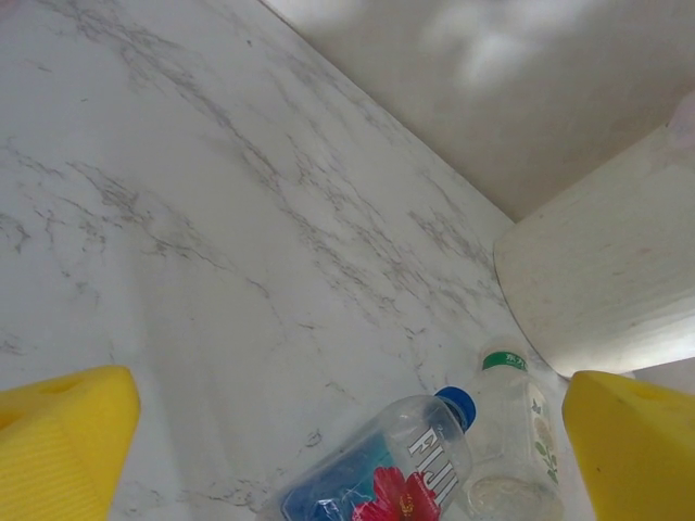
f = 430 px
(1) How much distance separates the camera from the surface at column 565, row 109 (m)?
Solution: 0.540
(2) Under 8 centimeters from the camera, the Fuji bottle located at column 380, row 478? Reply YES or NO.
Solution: NO.
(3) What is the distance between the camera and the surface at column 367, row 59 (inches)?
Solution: 20.1
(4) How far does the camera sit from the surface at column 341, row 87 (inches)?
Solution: 19.4
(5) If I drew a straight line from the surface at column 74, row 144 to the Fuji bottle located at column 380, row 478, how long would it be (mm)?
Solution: 237
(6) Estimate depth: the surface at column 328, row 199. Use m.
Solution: 0.369
